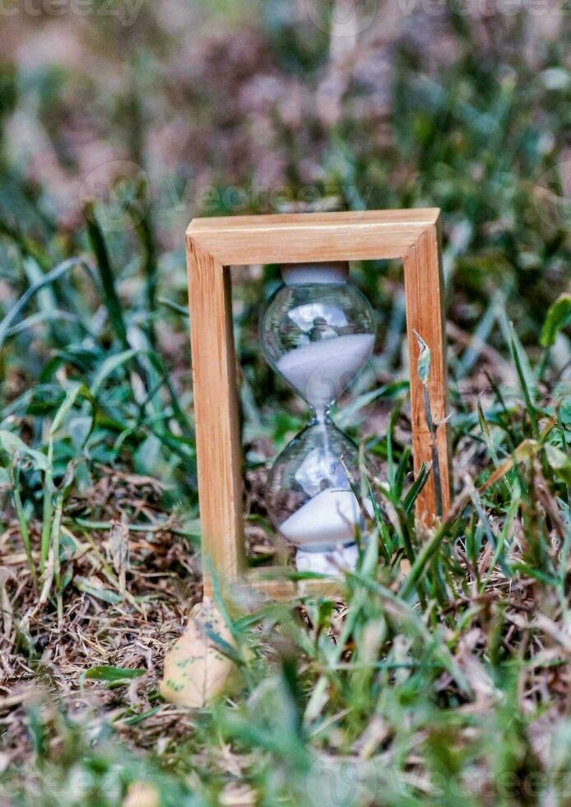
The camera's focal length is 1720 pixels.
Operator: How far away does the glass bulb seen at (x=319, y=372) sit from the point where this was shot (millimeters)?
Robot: 456
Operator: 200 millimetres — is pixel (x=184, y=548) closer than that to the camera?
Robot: No
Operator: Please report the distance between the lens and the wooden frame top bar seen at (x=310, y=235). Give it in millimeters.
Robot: 443
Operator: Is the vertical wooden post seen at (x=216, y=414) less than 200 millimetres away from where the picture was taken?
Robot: No
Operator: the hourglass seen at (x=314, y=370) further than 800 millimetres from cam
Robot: No
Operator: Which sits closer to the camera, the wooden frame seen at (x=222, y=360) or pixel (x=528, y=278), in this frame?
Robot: wooden frame seen at (x=222, y=360)
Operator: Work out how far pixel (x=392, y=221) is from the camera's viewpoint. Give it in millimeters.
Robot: 442
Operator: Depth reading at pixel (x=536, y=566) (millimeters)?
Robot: 391
